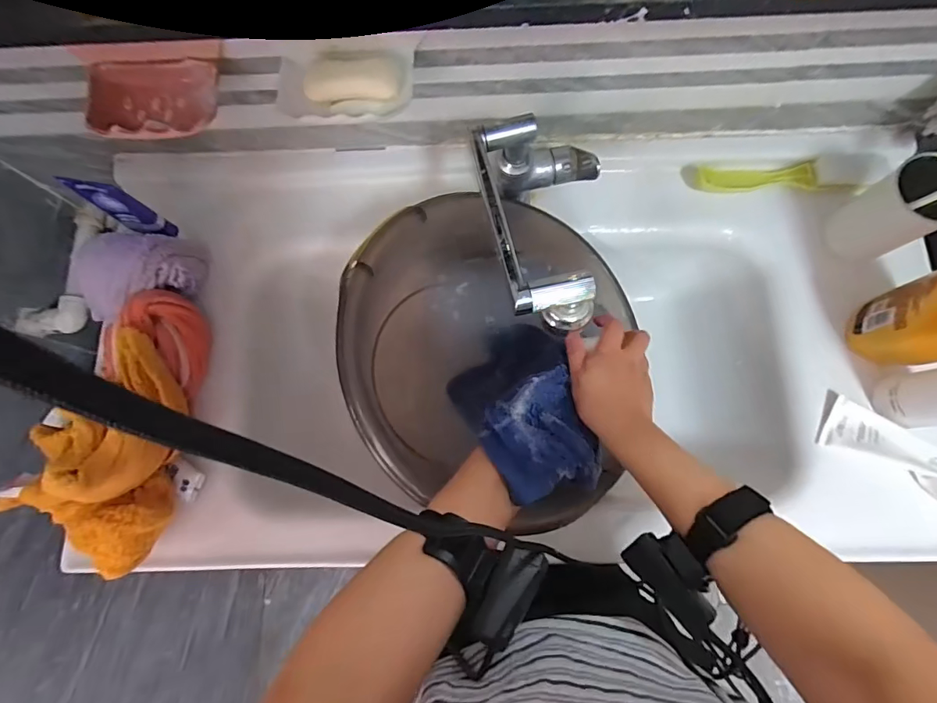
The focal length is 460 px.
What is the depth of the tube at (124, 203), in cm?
52.9
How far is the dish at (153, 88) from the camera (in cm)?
45.0
